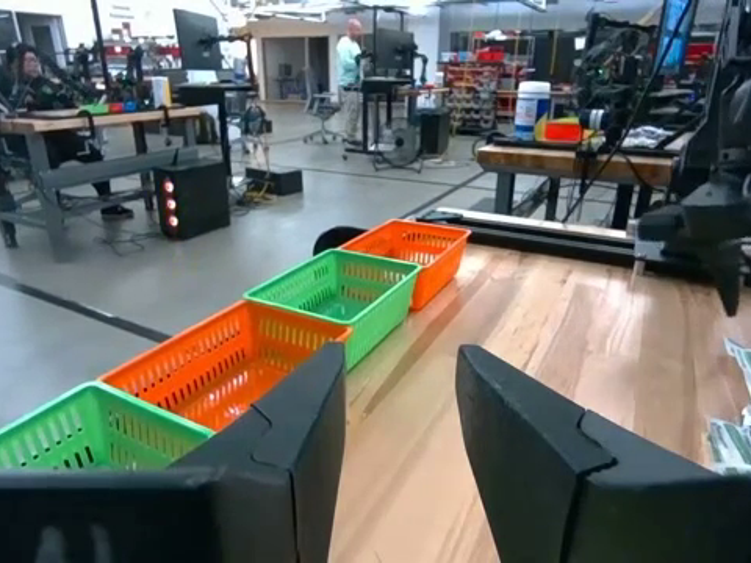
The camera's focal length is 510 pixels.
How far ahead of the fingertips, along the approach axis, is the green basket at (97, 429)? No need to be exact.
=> ~17 cm
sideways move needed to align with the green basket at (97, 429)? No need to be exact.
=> left by 18 cm
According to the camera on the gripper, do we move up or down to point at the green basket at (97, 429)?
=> down
